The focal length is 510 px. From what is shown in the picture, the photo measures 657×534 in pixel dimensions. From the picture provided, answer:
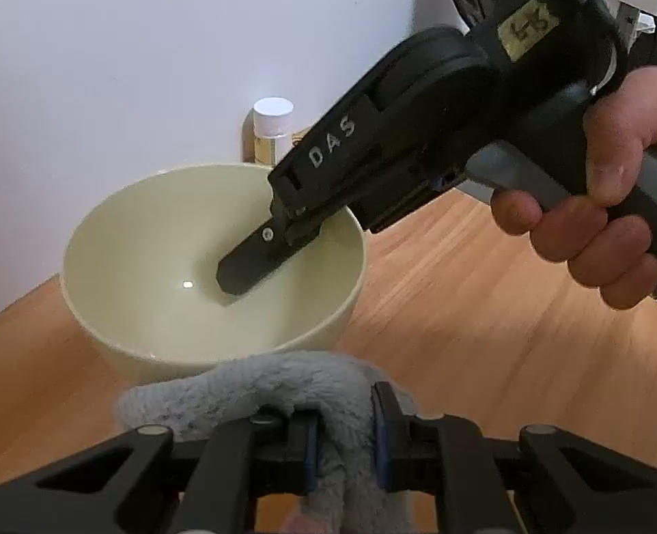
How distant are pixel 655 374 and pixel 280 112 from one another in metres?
0.45

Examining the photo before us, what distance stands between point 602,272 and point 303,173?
0.389 ft

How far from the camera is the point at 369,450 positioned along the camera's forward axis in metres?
0.11

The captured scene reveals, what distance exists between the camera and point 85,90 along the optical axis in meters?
0.37

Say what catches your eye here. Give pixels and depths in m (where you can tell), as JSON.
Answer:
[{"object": "cream bowl", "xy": [170, 294]}, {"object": "grey fluffy cloth", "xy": [266, 383], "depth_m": 0.117}]

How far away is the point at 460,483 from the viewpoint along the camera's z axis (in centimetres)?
7.2

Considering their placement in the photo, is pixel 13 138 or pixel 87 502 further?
pixel 13 138

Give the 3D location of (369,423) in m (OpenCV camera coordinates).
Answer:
(0.009, 0.035, 0.112)

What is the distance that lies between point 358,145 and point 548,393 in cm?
29.1

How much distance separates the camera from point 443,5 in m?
0.72

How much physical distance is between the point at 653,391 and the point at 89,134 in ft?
1.76

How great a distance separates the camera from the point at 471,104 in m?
0.17

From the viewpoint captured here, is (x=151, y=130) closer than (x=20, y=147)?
No

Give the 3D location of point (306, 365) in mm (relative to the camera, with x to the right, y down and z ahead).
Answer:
(-5, 23, 118)

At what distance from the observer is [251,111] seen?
1.764ft

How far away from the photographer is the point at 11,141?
33.6 centimetres

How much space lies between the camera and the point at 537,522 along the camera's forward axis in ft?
0.24

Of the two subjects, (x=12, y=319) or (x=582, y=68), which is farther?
(x=12, y=319)
